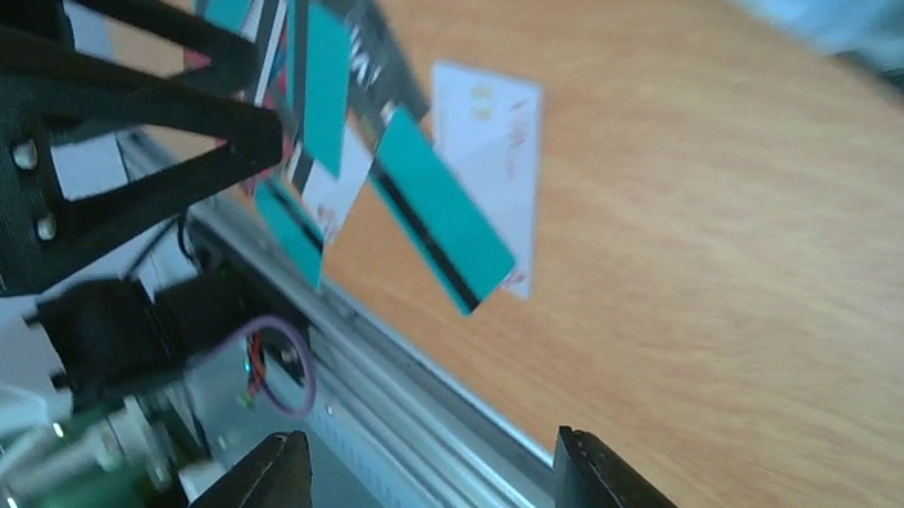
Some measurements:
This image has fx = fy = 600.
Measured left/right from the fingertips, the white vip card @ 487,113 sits 2.0 centimeters to the right.
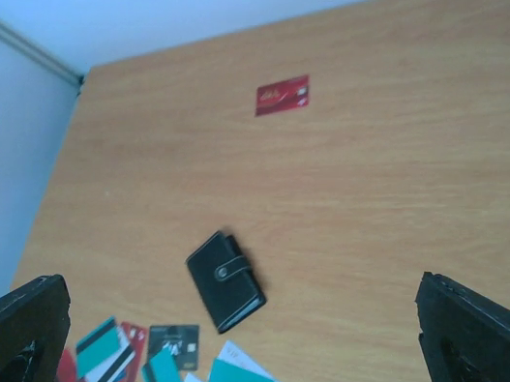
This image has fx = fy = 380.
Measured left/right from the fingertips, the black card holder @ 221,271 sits 2.6 centimeters to the left.
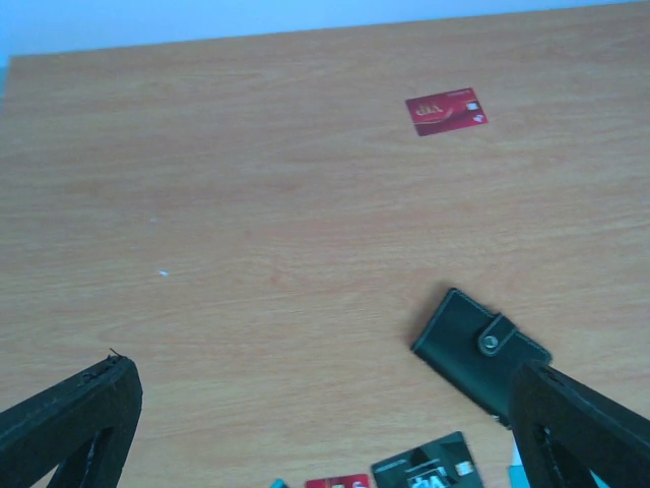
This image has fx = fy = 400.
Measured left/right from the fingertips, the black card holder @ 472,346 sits 12.8 centimeters to the right.
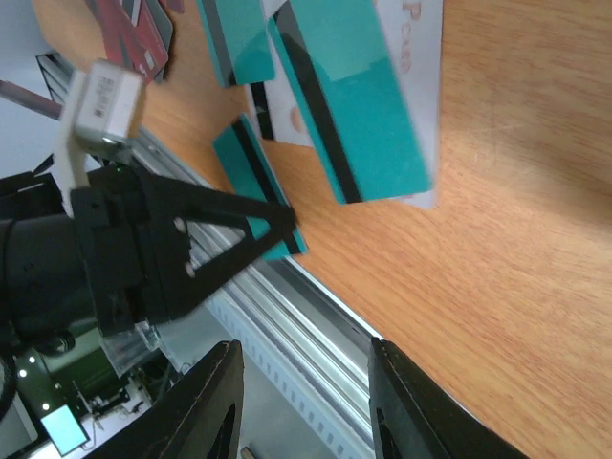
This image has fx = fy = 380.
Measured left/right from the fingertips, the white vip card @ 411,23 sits 3.2 centimeters to the right.
